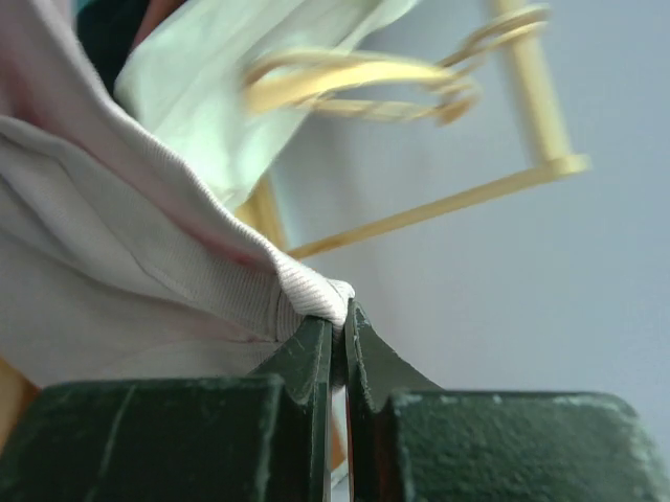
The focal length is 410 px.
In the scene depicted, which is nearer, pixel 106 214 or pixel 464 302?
pixel 106 214

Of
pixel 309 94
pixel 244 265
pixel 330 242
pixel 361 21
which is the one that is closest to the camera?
pixel 244 265

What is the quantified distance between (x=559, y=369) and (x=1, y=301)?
0.71 m

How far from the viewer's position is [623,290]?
0.60 metres

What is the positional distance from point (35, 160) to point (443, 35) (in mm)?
661

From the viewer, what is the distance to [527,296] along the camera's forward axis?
2.226 feet

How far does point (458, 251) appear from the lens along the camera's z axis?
2.392ft

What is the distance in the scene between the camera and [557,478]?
1.14 inches

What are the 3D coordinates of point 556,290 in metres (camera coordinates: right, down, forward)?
(0.340, 0.052, 0.654)

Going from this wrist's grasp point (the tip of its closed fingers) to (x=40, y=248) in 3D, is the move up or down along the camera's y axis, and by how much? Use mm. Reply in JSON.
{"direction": "up", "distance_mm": 23}

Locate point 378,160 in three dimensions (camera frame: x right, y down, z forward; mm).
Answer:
(67, -186, 790)

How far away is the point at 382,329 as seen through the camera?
0.84 m

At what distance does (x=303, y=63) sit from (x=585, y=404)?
13.69 inches

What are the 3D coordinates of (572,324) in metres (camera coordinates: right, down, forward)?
(0.362, 0.106, 0.646)

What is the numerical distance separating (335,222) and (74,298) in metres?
0.67

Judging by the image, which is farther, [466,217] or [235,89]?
[466,217]

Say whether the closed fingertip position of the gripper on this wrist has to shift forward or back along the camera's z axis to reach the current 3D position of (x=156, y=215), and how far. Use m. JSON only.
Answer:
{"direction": "forward", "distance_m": 0.037}

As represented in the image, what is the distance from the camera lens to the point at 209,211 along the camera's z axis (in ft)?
0.51

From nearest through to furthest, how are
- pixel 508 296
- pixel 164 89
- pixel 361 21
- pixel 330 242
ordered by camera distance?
pixel 164 89
pixel 330 242
pixel 361 21
pixel 508 296

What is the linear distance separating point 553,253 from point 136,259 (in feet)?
2.06

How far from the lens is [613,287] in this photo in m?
0.61

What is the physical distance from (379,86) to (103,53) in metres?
0.45

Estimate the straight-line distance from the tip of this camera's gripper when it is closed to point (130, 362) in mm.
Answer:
137

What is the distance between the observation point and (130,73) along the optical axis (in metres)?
0.47

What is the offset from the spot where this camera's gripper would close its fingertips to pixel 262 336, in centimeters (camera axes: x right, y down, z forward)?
(-3.1, 1.4, 1.6)

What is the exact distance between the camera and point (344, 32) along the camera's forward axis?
613mm
